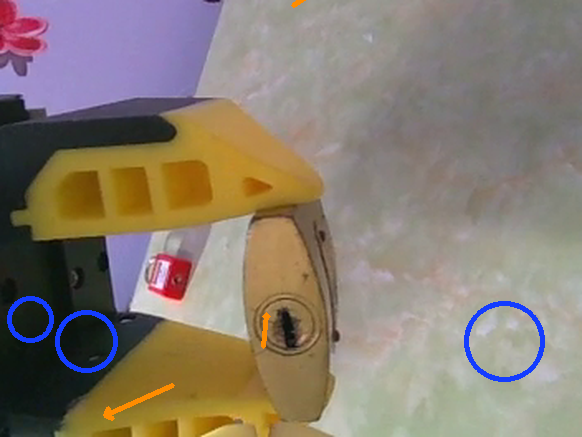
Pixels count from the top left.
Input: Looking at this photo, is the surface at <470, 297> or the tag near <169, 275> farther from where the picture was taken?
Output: The tag near <169, 275>.
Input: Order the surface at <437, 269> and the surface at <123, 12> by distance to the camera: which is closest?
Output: The surface at <437, 269>.
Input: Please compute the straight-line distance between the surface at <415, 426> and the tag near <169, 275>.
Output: About 32.7 cm.
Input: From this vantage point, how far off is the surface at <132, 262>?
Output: About 81.0 cm.
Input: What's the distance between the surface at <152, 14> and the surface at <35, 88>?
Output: About 17.6 cm.
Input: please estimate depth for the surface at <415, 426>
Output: About 34.2 cm.
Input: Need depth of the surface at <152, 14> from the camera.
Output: About 79.8 cm.
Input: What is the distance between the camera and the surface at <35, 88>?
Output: About 73.5 cm.
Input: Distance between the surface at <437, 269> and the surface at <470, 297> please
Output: About 2.9 cm.
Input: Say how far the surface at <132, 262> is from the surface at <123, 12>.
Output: About 31.2 cm.
